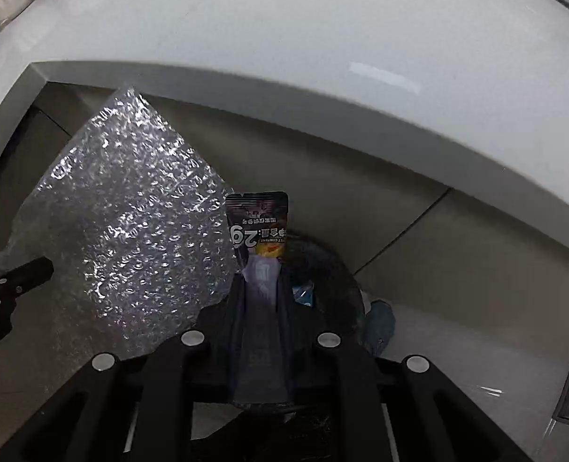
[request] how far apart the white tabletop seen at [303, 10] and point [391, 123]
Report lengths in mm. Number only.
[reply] 97
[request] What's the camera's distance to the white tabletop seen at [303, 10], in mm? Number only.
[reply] 141
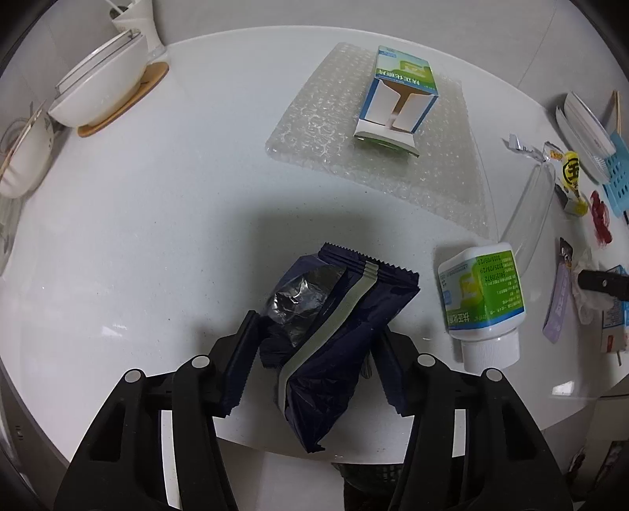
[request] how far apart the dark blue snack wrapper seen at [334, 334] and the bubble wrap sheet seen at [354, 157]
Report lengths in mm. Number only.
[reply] 129
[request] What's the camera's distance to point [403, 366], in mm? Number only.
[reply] 73
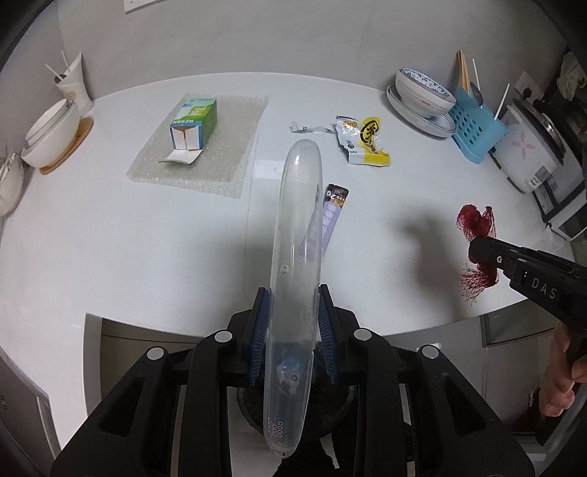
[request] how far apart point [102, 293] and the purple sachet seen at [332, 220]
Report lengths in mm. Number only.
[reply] 290
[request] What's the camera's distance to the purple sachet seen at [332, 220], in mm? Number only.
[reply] 255
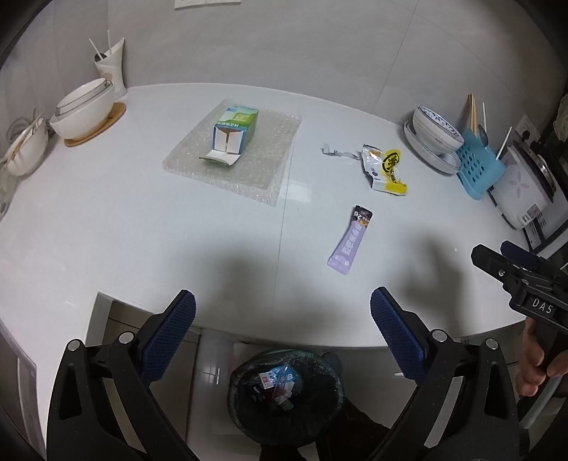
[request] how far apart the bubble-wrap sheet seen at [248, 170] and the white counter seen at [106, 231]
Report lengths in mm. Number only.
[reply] 216
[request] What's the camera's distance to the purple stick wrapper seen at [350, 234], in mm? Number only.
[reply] 262
